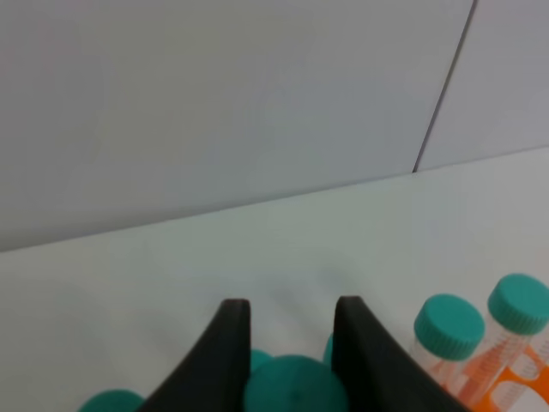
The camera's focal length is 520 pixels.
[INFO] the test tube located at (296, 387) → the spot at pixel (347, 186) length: 0.394m
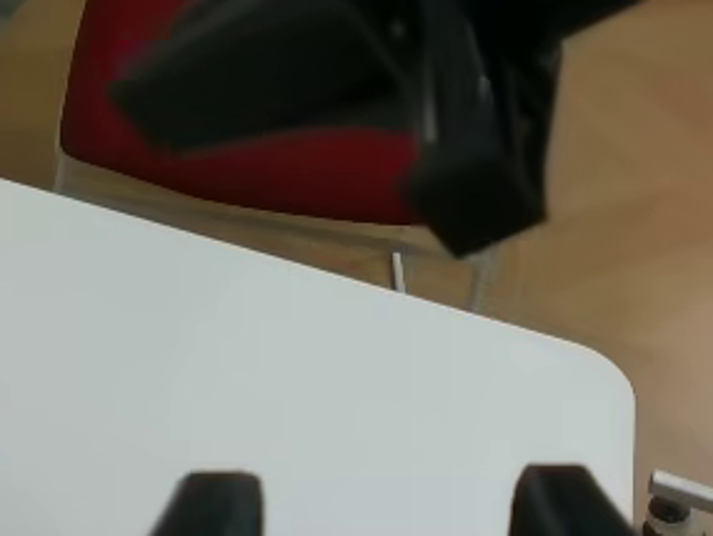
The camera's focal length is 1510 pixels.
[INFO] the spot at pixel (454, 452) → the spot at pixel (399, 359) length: 0.052m
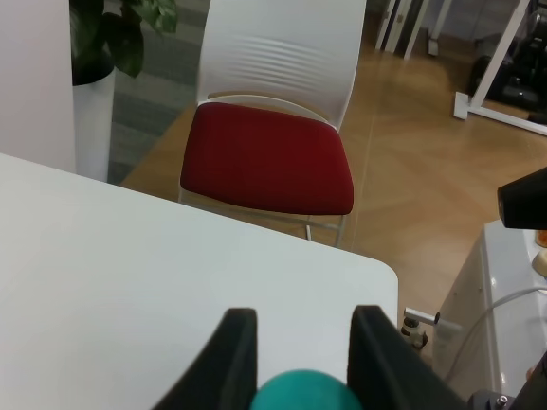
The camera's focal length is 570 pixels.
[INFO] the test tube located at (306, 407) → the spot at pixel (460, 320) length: 1.223m
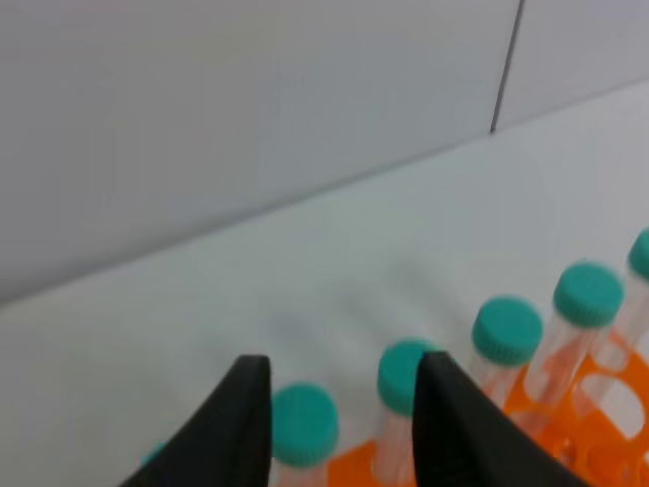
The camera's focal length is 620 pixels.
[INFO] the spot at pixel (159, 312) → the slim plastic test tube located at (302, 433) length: 0.222m
